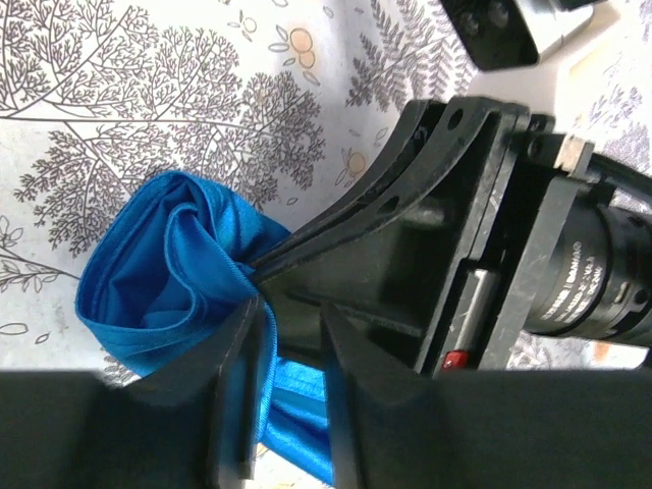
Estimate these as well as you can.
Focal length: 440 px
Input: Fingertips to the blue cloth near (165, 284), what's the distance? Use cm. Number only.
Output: 4.3
